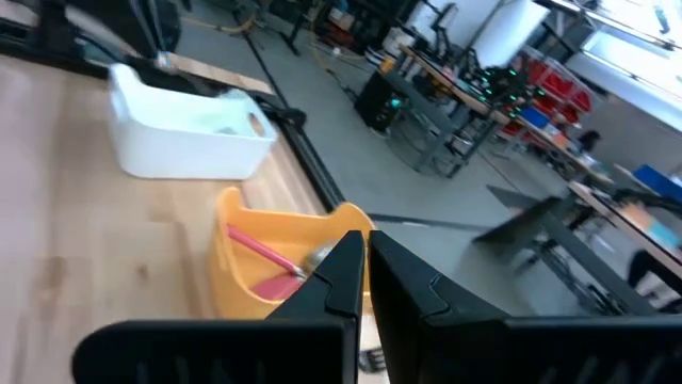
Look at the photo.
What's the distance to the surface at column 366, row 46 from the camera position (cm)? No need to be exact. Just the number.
556
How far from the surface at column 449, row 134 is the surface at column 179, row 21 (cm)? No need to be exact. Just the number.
254
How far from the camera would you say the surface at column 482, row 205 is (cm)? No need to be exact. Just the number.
364
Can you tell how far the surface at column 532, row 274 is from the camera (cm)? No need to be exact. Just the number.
291
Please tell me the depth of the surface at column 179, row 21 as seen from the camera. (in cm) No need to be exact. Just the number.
190
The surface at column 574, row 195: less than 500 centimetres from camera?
yes
